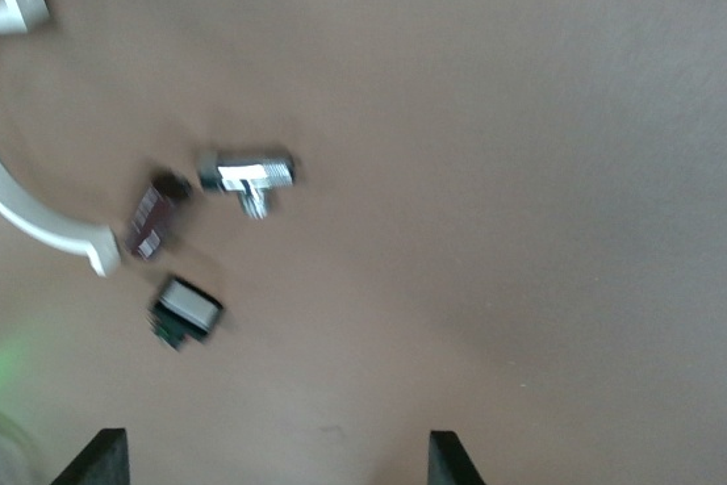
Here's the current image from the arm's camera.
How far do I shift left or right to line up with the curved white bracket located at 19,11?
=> Left 15.1 cm.
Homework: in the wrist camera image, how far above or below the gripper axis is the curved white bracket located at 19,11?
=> Up 19.2 cm.
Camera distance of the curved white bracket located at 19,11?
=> Approx. 27.8 cm.
